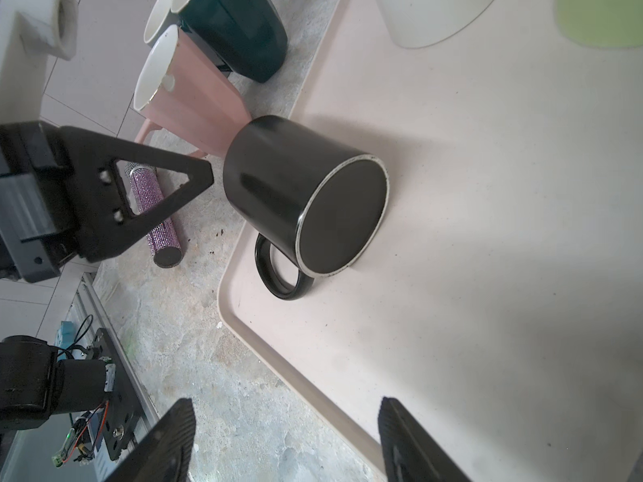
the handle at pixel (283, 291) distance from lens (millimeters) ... 236
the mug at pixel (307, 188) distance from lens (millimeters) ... 147
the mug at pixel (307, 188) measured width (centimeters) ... 11.7
